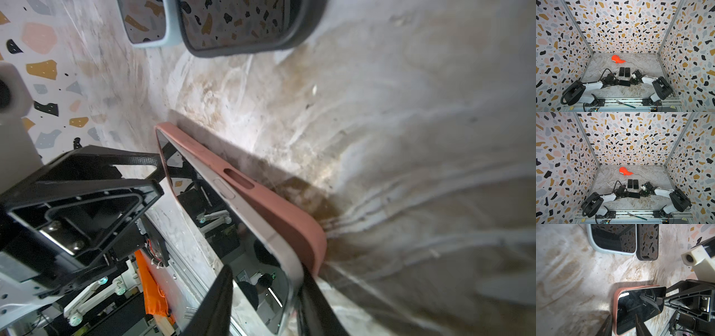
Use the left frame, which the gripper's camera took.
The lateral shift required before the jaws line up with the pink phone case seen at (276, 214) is 0.6 centimetres right.
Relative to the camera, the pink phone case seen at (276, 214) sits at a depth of 8.4 centimetres.
